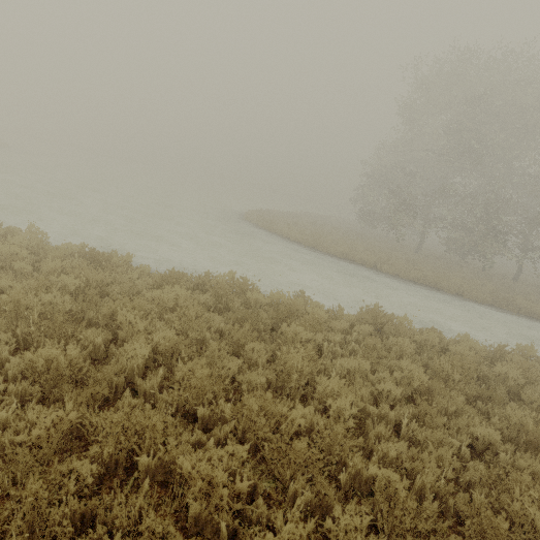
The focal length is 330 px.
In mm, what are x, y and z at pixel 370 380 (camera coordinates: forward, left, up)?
(6443, -1875, -2082)

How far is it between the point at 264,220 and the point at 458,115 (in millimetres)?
15944

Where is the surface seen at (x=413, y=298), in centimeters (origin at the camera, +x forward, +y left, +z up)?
(1542, -645, -128)

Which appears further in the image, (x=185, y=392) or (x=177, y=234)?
(x=177, y=234)

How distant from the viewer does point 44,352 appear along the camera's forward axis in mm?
4046

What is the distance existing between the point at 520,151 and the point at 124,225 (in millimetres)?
25103

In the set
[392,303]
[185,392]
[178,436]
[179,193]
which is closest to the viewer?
[178,436]

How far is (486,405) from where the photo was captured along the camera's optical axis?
22.8 feet

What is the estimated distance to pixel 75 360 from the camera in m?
4.14

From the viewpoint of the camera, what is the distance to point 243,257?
49.4ft

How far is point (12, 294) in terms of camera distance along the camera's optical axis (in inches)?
199

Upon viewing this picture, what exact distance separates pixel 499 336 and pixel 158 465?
45.0 ft

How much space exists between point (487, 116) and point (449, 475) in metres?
28.5

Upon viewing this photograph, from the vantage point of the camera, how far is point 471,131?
24.0 metres

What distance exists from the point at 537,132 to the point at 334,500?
29460 millimetres

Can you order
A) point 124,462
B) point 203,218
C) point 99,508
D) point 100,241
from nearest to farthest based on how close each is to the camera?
point 99,508
point 124,462
point 100,241
point 203,218

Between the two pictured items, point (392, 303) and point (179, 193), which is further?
point (179, 193)

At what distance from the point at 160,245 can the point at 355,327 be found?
29.1ft

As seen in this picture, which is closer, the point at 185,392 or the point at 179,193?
the point at 185,392

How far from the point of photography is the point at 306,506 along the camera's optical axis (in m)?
3.67

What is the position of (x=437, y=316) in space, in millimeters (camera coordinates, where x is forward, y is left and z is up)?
(13636, -6612, -1827)

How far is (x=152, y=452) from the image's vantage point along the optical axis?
347cm

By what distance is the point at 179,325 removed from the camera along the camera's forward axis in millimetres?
6486
